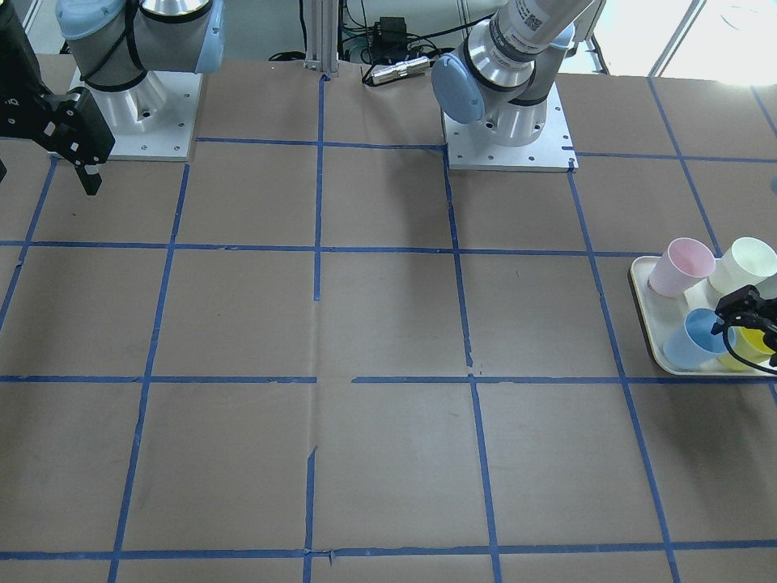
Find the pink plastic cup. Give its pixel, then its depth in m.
(685, 261), 0.937 m
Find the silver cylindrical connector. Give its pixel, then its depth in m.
(398, 70), 1.179 m
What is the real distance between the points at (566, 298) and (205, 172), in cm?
67.7
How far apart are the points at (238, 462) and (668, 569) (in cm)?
59.2
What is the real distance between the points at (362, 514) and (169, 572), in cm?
25.4
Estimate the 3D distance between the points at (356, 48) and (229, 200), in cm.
150.0
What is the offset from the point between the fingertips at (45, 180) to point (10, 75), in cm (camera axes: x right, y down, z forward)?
3.9, -5.4, -11.7
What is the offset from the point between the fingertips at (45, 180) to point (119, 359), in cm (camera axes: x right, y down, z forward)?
-6.8, 20.6, 32.0
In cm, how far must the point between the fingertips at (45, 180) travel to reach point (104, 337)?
38.9
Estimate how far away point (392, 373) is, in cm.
86.4
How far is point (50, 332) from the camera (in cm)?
86.8
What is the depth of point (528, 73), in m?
0.88
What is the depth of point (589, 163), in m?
1.10
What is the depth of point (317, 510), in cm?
76.1
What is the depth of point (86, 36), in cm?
90.3
